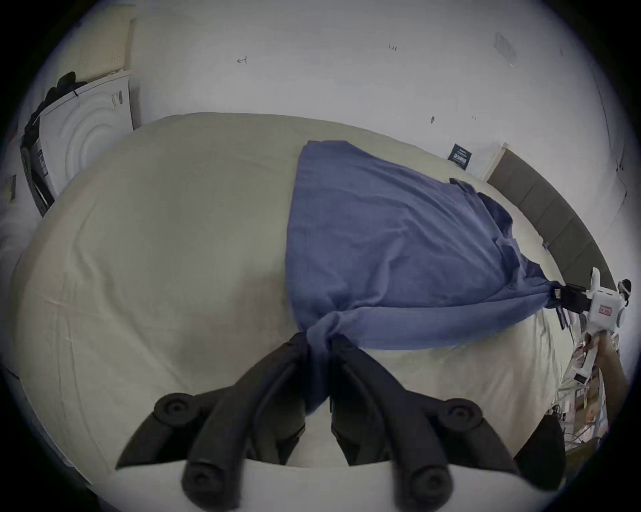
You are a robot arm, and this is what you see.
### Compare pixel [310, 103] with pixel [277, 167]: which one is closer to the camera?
Pixel [277, 167].

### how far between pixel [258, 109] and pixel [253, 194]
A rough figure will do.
77 centimeters.

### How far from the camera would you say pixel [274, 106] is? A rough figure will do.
68 centimeters.

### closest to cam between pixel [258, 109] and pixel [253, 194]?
Pixel [253, 194].

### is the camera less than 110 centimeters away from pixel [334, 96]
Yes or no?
Yes.

